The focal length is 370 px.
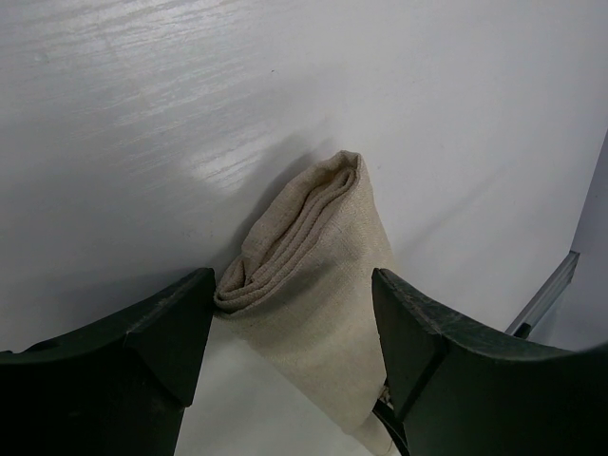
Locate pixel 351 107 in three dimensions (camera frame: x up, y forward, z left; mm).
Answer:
(58, 170, -20)

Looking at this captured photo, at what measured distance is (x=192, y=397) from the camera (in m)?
0.120

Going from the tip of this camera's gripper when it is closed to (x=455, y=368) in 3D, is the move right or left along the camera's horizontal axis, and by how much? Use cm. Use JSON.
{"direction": "right", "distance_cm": 3.2}

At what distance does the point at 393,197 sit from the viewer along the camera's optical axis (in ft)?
0.723

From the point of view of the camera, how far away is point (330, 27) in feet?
0.479

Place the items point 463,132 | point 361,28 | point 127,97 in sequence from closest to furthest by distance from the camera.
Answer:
1. point 127,97
2. point 361,28
3. point 463,132

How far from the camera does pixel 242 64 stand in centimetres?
12.7

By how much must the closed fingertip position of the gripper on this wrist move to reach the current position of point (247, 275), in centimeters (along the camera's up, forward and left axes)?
(-0.1, 0.4, 1.9)

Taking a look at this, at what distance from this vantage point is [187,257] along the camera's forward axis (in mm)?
140

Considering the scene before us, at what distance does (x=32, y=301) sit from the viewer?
0.110 metres

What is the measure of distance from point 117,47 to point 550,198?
495mm

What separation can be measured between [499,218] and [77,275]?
35.2cm

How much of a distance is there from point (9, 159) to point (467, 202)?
0.938 ft

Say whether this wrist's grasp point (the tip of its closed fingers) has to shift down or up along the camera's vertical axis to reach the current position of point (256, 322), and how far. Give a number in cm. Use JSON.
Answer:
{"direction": "down", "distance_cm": 2.0}

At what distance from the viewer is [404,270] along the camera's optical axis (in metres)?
0.262

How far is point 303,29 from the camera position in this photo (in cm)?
13.8

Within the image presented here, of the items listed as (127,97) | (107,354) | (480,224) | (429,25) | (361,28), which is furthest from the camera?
(480,224)

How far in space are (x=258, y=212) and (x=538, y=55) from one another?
26.9 centimetres

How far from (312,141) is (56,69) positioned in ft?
0.310

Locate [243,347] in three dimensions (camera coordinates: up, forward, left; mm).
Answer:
(-55, 179, 30)

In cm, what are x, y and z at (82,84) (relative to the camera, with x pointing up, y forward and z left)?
(4.0, 9.9, 6.0)

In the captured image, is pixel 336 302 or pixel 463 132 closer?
pixel 336 302

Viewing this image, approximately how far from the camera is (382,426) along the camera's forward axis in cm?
27.2

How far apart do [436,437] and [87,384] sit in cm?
7.0

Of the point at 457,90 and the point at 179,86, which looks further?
the point at 457,90

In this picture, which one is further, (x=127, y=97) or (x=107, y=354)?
(x=127, y=97)

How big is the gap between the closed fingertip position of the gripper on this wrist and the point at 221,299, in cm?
3.0
